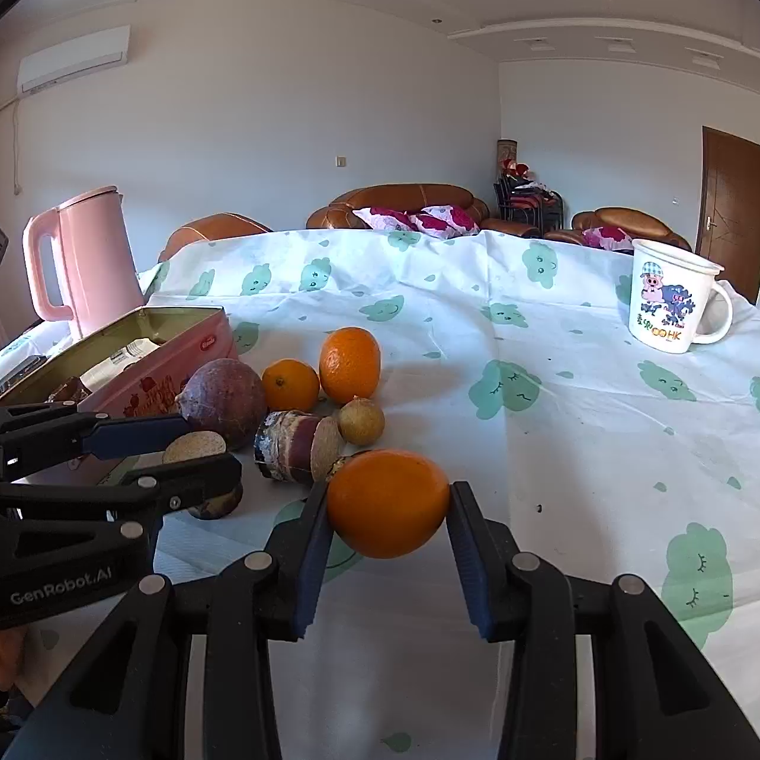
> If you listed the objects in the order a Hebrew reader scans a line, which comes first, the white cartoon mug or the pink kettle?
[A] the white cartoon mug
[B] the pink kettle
A
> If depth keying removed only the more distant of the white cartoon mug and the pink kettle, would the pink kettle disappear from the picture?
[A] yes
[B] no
A
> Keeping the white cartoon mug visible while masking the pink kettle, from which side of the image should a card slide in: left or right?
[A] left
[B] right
A
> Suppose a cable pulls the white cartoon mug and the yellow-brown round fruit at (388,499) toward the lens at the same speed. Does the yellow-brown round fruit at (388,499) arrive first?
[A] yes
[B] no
A
